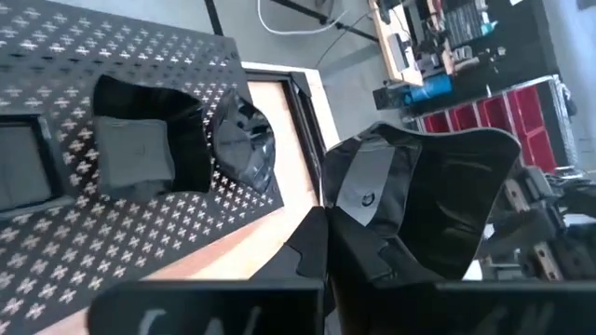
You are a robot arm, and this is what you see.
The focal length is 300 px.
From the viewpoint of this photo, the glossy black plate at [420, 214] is 5.4 inches away.
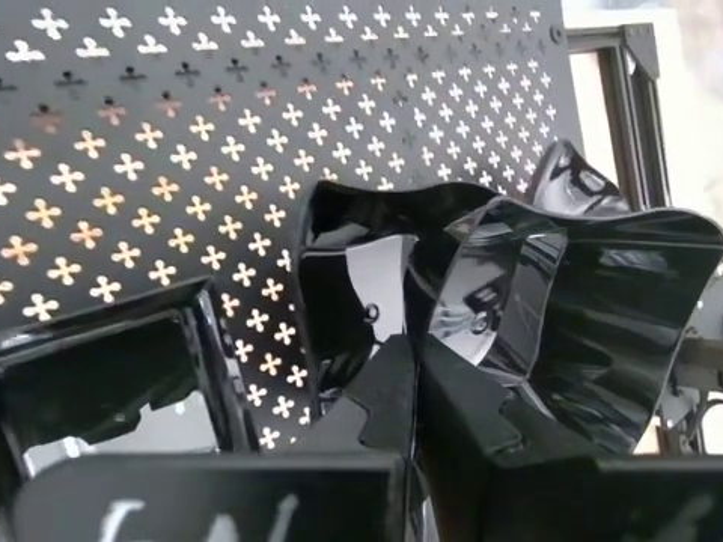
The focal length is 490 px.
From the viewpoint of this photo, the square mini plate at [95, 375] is 5.0 inches away.
